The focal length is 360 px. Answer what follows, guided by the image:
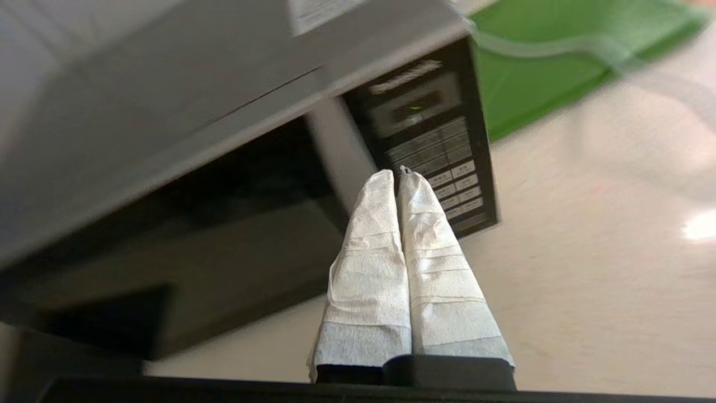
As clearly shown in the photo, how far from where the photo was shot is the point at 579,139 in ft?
1.49

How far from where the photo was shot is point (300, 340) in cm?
42.6

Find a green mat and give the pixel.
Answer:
(537,73)

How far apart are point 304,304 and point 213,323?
0.379ft

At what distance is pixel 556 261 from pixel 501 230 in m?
0.07

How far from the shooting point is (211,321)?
44.2 cm

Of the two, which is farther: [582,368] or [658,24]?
[658,24]

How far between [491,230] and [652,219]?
162 millimetres

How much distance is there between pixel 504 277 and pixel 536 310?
0.05m

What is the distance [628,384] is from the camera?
319 millimetres

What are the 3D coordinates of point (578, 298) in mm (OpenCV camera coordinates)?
(227, 98, 371)

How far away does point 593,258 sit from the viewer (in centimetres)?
38.2

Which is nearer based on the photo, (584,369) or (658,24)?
(584,369)

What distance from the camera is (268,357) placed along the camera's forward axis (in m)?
0.43

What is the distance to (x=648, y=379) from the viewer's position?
31.6 centimetres

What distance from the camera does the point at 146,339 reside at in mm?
435

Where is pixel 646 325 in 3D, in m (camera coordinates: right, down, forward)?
(0.269, 0.115, 0.335)
